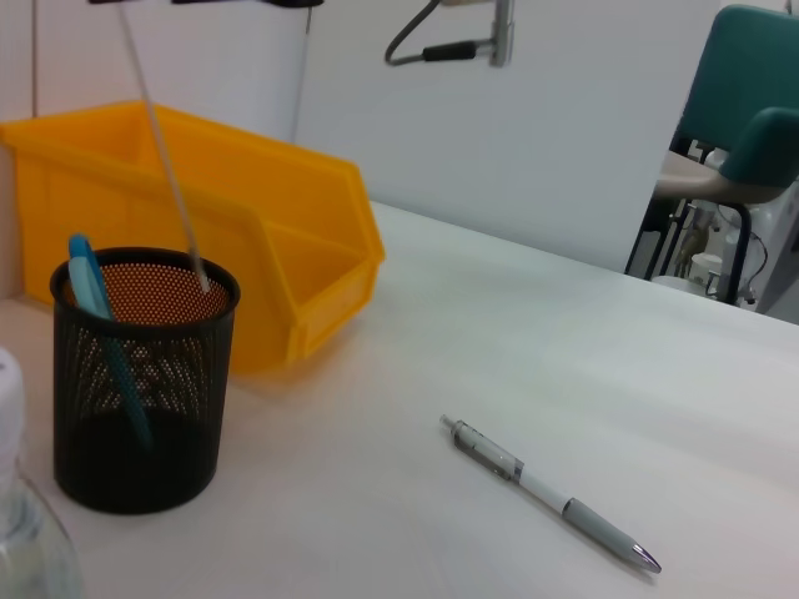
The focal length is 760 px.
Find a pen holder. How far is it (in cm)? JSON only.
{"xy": [170, 333], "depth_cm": 32.1}
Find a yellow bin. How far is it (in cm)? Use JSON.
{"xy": [281, 212], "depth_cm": 56.0}
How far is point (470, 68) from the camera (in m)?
0.796
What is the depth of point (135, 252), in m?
0.377
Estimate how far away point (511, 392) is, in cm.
53.2
